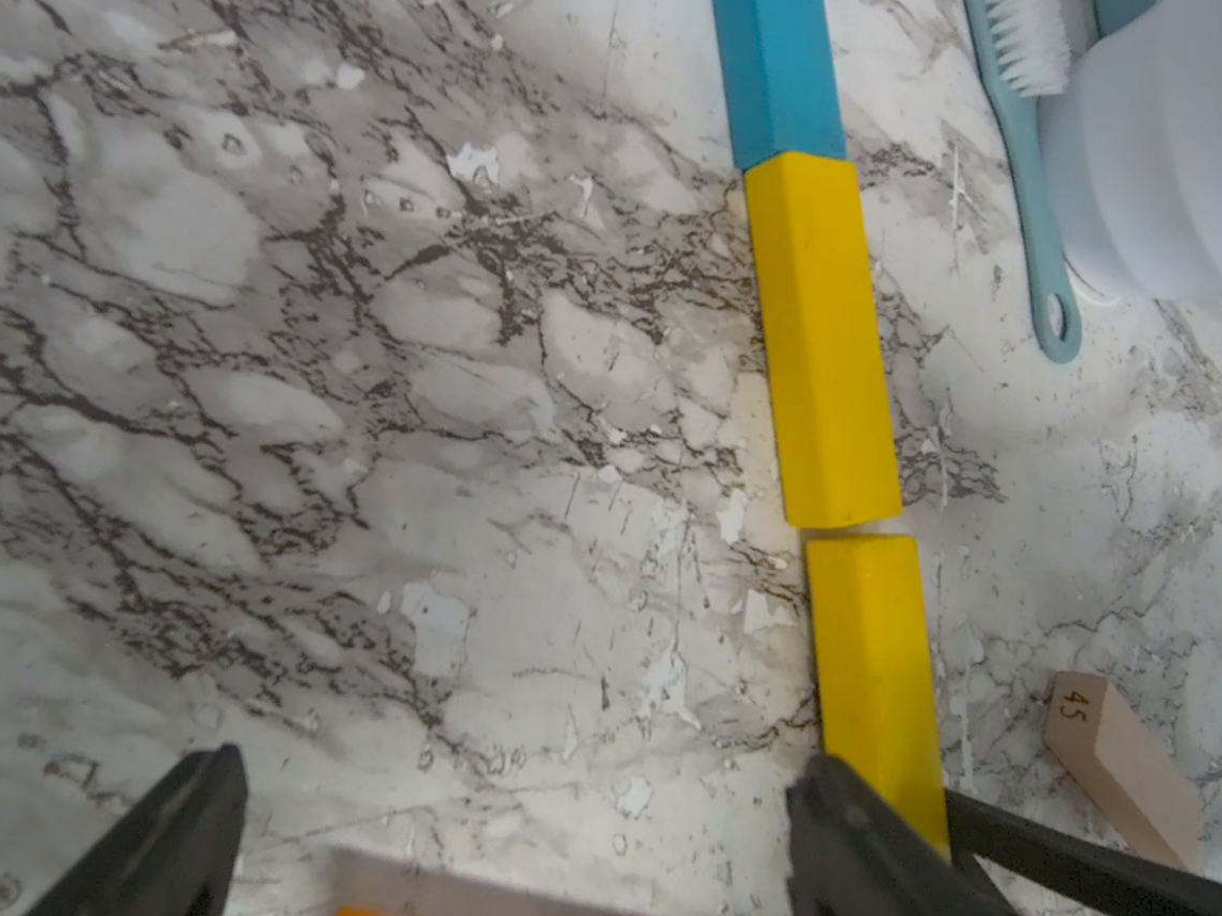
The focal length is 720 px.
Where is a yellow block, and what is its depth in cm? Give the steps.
Position in the image: (833, 427)
Opposite edges: (767, 346), (878, 331)
Size in pixels = √((878 − 767)² + (346 − 331)²) = 112 px
Physical size ≈ 3.0 cm
Distance from the camera = focal length × physical size ÷ size in pixels = 720 × 3.0 ÷ 112 = 19.3 cm
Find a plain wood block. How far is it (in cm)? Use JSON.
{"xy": [1110, 751], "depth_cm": 22.6}
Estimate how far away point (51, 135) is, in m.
0.12
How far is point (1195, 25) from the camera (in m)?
0.23
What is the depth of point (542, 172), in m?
0.16
